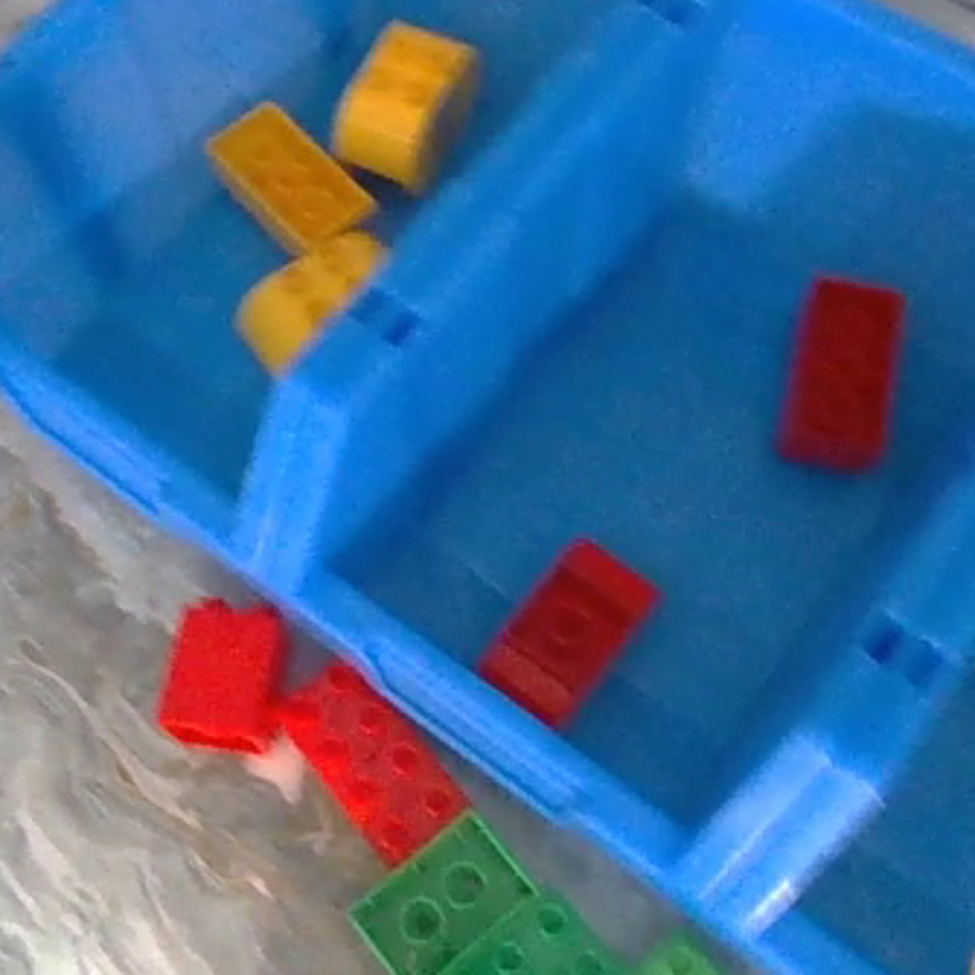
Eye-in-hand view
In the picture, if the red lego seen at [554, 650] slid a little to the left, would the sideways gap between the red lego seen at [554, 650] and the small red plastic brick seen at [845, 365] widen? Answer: yes
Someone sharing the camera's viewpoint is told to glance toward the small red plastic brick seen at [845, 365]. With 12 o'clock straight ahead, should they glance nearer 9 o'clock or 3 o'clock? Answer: 3 o'clock
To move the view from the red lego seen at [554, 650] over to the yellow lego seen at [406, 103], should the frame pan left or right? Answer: left
